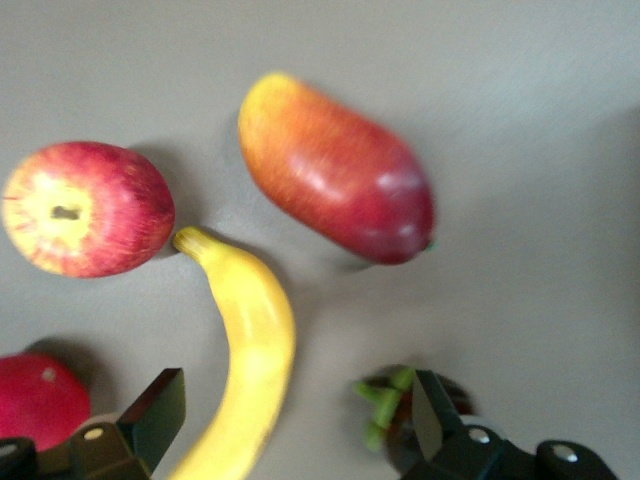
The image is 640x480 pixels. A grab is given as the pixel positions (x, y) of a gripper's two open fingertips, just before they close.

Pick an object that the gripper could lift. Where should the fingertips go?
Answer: [[296, 242], [379, 104]]

